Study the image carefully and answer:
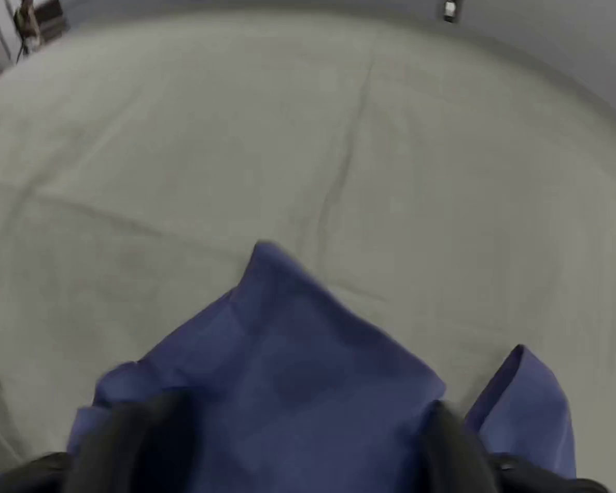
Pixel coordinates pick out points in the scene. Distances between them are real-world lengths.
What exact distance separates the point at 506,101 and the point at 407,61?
100 millimetres

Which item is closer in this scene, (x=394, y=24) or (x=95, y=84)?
(x=95, y=84)

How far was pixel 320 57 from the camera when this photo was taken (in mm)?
223

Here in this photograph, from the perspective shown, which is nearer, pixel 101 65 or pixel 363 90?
pixel 363 90

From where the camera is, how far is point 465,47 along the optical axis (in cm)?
29.9

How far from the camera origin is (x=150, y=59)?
0.759 ft

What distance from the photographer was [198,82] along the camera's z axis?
196 mm

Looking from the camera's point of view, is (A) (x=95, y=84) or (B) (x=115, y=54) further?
(B) (x=115, y=54)

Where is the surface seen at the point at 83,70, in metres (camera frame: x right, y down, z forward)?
(-0.256, -0.218, 0.241)

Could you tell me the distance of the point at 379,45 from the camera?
25.3 cm

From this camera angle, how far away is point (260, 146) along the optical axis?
16.7 centimetres

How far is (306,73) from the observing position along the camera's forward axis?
0.20 m

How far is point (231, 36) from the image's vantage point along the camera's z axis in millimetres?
258

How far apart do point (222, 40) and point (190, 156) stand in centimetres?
18.5

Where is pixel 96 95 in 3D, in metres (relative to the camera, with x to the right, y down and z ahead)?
(-0.183, -0.141, 0.197)

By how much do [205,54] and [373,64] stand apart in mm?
151

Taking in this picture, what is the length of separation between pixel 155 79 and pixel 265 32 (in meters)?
0.13
